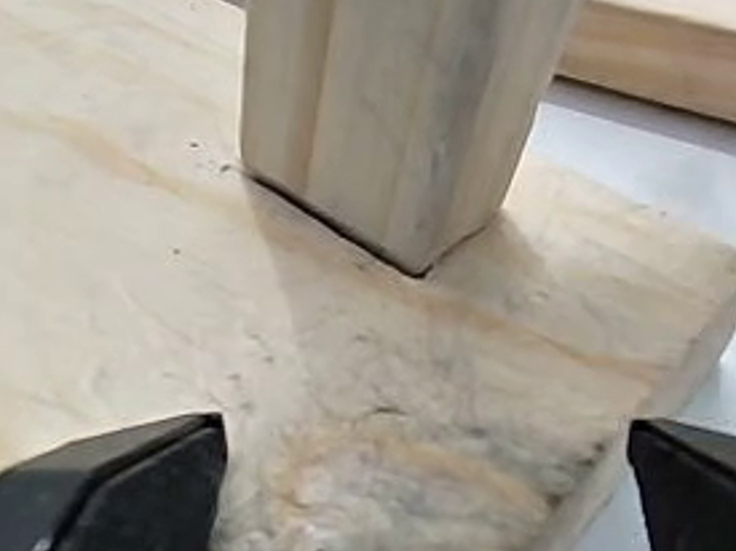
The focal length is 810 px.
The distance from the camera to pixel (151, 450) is 0.080 m.
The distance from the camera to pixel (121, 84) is 0.159 m.
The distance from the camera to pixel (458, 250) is 0.126 m.
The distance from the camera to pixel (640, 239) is 0.126 m.
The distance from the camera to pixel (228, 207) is 0.135 m.
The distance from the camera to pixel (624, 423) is 0.104 m.
